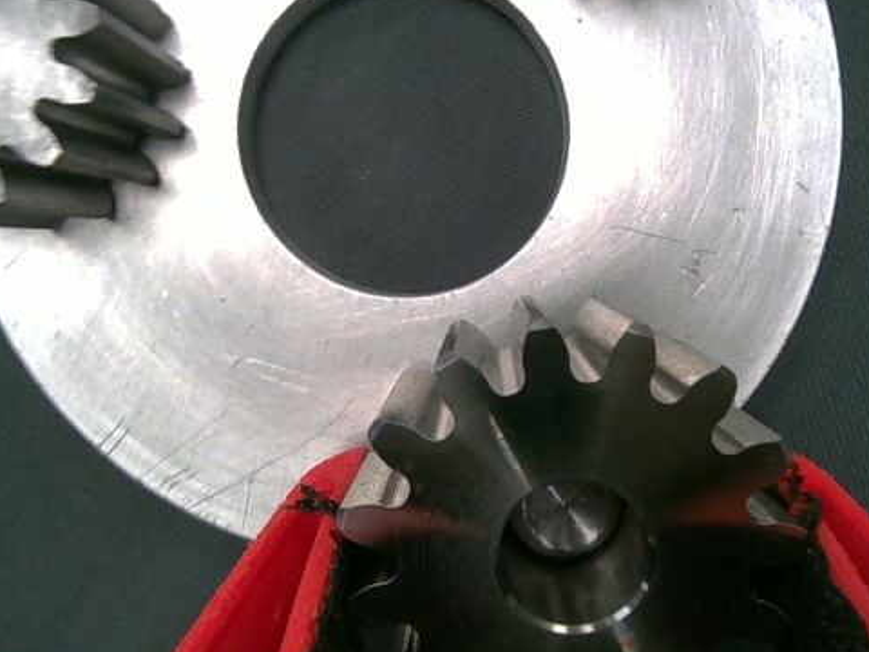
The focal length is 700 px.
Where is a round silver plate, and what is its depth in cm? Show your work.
Location: (212, 363)
Edge pixels: (120, 197), (833, 197)
Span in pixels = 833 − 120 = 713 px
Actual span ≈ 11.1 cm
Depth = focal length × actual span / span in pixels = 700 × 11.1 / 713 = 10.9 cm
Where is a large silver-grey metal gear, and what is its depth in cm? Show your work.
Location: (571, 502)
Edge pixels: (341, 516), (792, 516)
Span in pixels = 792 − 341 = 451 px
Actual span ≈ 4.7 cm
Depth = focal length × actual span / span in pixels = 700 × 4.7 / 451 = 7.3 cm
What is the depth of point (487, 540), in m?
0.070
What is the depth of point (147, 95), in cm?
10.1
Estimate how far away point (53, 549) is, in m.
0.116
